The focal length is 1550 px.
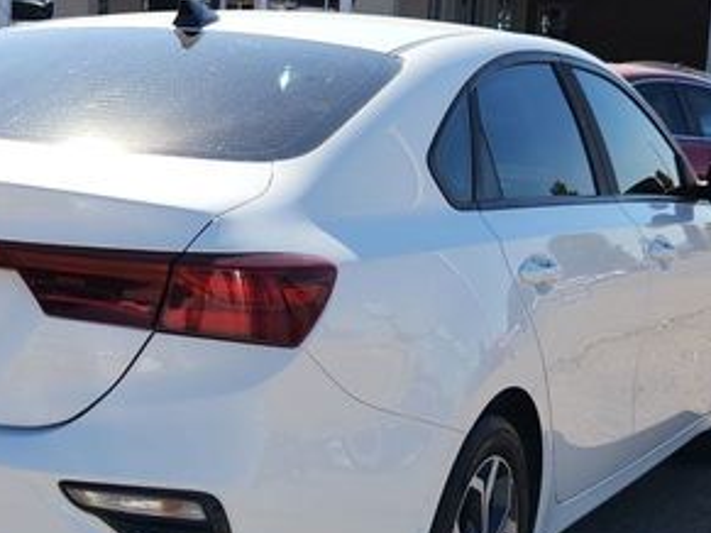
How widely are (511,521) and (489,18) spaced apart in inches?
1585

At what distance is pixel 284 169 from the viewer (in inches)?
134

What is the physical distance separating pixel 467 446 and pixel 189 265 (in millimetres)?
960

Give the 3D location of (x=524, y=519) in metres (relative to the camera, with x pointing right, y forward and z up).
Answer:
(0.44, 4.12, -0.67)

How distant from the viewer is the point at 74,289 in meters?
3.06

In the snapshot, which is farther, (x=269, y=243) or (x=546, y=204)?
(x=546, y=204)

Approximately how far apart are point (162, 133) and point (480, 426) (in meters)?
1.03

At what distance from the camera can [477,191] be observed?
13.2 feet

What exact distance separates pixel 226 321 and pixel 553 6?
158 ft

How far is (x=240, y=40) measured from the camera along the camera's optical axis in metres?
4.23

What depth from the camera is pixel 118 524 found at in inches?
118

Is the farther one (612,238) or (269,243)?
(612,238)

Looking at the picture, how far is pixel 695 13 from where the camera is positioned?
163ft

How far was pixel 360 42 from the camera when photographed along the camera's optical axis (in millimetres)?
4210

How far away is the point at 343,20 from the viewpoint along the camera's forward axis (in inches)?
181

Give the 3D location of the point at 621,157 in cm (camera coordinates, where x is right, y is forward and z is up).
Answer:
(86, 517, 35)

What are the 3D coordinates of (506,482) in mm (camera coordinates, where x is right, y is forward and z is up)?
(386, 4015, -555)

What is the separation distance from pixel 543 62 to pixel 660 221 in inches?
29.7

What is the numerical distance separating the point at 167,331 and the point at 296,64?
121 centimetres

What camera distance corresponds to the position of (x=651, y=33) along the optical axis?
49.8 metres
